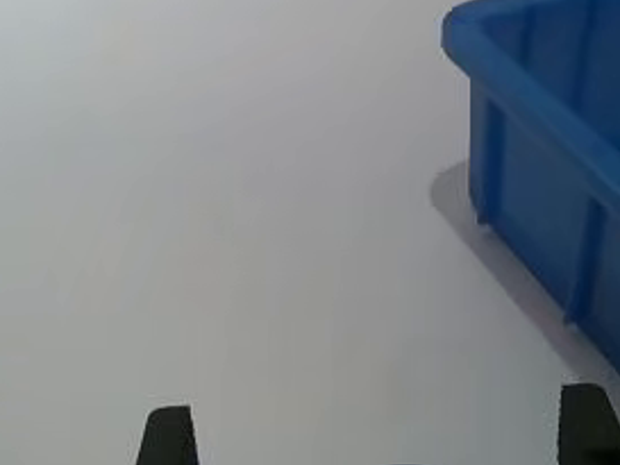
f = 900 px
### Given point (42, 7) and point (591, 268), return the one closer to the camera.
Out of point (42, 7) and point (591, 268), closest to the camera is point (591, 268).

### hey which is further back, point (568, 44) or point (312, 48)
Comparing point (312, 48) and point (568, 44), the more distant object is point (312, 48).

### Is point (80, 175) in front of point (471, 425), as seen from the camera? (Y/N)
N

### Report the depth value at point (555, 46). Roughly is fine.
The camera's distance to point (555, 46) comes out to 26 cm.

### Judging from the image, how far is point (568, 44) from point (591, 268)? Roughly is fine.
The 3D distance between point (568, 44) and point (591, 268) comes to 7 cm.

